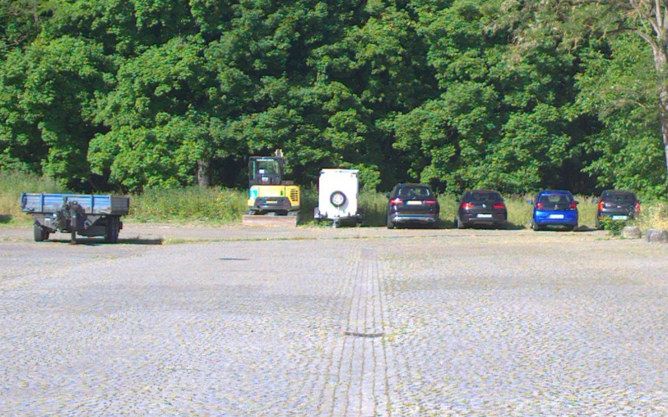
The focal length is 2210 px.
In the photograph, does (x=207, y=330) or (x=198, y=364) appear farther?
(x=207, y=330)

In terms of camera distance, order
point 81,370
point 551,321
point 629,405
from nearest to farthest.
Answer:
point 629,405 → point 81,370 → point 551,321

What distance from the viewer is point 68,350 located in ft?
67.4

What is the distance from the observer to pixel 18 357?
19866mm

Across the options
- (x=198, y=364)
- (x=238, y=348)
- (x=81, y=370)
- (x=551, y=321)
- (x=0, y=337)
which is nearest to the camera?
(x=81, y=370)

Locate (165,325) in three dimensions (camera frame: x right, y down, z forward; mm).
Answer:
(-1874, 1294, 24718)

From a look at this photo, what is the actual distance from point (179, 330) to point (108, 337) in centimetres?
140

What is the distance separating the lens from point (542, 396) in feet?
53.0

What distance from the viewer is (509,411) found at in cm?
1504

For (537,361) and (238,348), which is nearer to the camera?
(537,361)

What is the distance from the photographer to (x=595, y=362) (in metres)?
19.2

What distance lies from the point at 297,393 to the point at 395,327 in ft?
29.6

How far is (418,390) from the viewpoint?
1695 cm

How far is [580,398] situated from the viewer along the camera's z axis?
52.0 feet

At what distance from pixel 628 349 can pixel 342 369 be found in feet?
9.77

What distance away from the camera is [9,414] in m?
14.6

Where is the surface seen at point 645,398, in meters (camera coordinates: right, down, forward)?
(2.23, 1.35, 15.84)

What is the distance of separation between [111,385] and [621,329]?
8108 millimetres

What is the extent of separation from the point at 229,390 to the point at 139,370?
6.03 feet

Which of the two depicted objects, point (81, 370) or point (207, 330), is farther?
point (207, 330)

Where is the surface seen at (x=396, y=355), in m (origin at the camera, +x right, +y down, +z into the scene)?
(0.60, 1.39, 20.95)

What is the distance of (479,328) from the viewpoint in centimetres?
2487

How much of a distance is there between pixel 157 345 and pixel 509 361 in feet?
12.6
